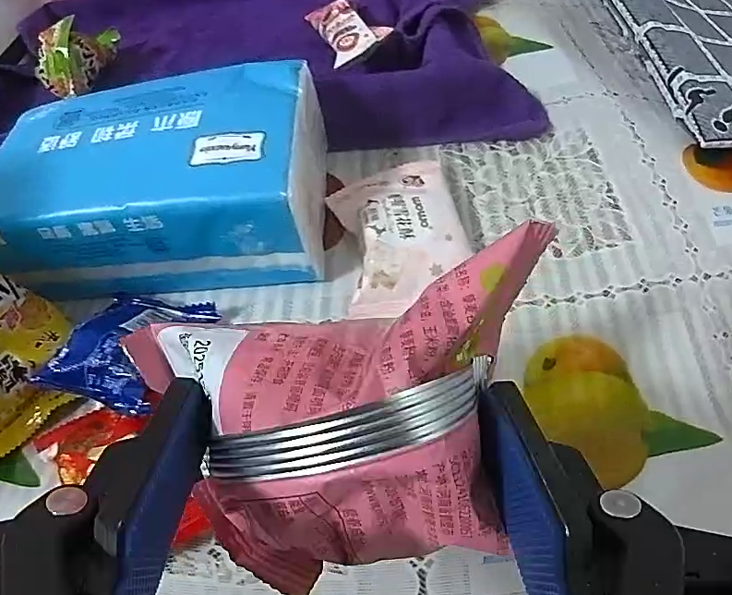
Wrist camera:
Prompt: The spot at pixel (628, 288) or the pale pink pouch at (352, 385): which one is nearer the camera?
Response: the pale pink pouch at (352, 385)

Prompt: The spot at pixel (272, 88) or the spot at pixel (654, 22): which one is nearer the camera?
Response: the spot at pixel (272, 88)

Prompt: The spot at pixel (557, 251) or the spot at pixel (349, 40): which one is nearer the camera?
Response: the spot at pixel (557, 251)

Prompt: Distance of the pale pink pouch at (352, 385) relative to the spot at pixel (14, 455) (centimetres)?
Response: approximately 17.0 cm

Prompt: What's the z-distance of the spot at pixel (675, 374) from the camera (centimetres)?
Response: approximately 18.5 cm

